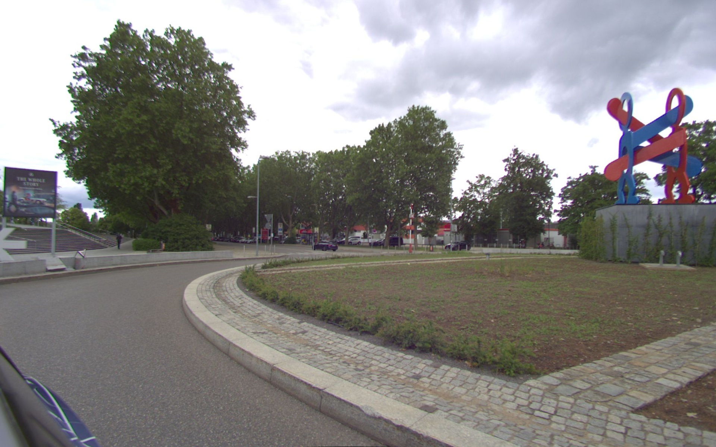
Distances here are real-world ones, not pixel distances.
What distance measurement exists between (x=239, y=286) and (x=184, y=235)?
1176 inches

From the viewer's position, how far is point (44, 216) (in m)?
28.8

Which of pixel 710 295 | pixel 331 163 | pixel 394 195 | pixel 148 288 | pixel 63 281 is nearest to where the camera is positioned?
pixel 710 295

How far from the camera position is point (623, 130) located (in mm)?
16688

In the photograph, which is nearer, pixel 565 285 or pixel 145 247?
pixel 565 285

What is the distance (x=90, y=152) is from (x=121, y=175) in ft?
11.2

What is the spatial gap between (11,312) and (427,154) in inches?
2016

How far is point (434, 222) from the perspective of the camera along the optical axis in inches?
2127

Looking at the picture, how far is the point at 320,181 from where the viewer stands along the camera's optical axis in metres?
72.5

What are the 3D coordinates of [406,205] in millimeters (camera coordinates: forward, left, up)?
(52114, -7559, 2322)

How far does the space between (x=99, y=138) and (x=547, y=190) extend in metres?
59.9

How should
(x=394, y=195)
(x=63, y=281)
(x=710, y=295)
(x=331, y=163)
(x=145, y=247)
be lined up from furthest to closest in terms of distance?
(x=331, y=163)
(x=394, y=195)
(x=145, y=247)
(x=63, y=281)
(x=710, y=295)

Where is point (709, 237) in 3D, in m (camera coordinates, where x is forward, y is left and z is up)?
(14.21, -13.66, -0.57)

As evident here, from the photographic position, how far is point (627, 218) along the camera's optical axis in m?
14.7

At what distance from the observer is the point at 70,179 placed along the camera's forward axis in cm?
3789

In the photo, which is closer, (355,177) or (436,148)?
(436,148)

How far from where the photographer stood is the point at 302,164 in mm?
79915

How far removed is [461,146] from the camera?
5647cm

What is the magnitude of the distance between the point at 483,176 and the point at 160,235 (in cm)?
5484

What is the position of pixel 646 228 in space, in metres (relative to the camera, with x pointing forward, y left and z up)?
(14.92, -11.80, -0.26)

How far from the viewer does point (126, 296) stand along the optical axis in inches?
384

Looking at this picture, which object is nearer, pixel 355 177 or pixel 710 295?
pixel 710 295

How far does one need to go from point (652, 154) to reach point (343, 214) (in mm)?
65280
